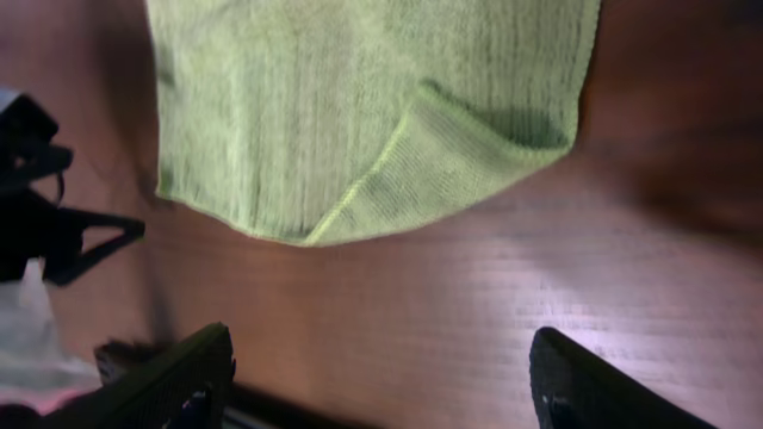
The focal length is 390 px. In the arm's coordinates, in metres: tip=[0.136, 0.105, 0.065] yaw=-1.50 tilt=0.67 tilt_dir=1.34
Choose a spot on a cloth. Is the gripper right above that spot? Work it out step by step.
Cloth: at (359, 112)
Spot straight below the gripper: (495, 262)
Error right in the image ≈ -0.071 m
Error up in the image ≈ 0.058 m
Image right, in the arm's axes = (cos(yaw), sin(yaw)) = (cos(-1.50), sin(-1.50)) = (0.071, -0.997)
Image up, in the arm's axes = (-sin(yaw), cos(yaw)) = (0.997, 0.071)
Move = error right · image right + error up · image up = -0.071 · (0.071, -0.997) + 0.058 · (0.997, 0.071) = (0.053, 0.075) m
Goal = tip + move = (0.136, 0.105) + (0.053, 0.075) = (0.189, 0.180) m
Length of the move = √(0.053² + 0.075²) = 0.092 m
Lined up (within 0.02 m)? 0.092 ≥ 0.02, so no
